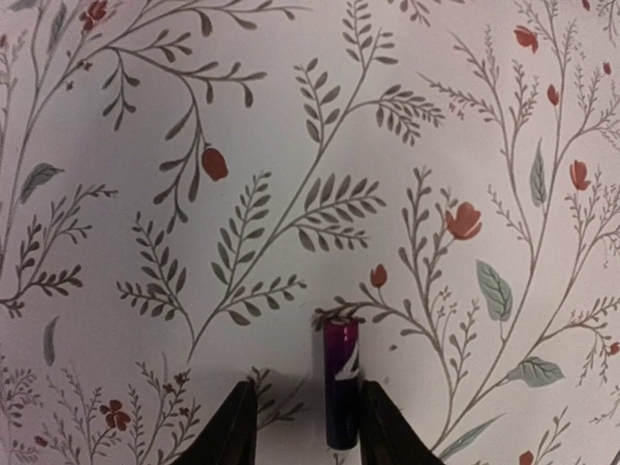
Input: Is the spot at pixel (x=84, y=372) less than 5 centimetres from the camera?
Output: No
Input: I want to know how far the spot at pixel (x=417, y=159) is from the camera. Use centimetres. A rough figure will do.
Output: 10 centimetres from the camera.
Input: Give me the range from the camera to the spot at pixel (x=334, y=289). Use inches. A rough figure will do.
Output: Maybe 4 inches.
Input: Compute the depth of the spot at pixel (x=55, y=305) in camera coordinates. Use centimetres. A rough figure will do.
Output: Estimated at 10 centimetres.
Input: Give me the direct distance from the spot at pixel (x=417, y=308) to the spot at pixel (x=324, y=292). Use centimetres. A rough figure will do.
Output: Around 3 centimetres, point to point.
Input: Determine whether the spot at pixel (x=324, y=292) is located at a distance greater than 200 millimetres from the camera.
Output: No
